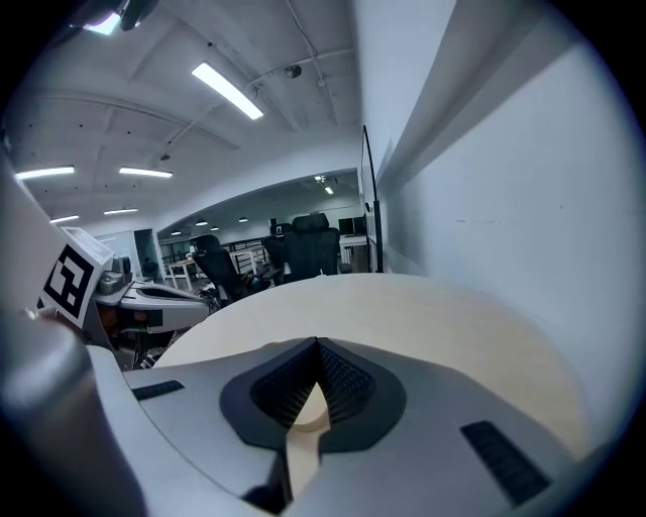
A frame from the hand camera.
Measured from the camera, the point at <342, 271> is 1.00 meters away.
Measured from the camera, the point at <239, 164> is 3.04 meters away.
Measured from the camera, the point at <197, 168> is 3.18 meters away.
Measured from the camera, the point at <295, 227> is 1.41 meters away.
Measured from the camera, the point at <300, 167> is 2.88 meters away.
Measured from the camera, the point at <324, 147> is 2.71 meters away.
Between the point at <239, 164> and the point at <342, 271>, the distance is 3.77 meters.
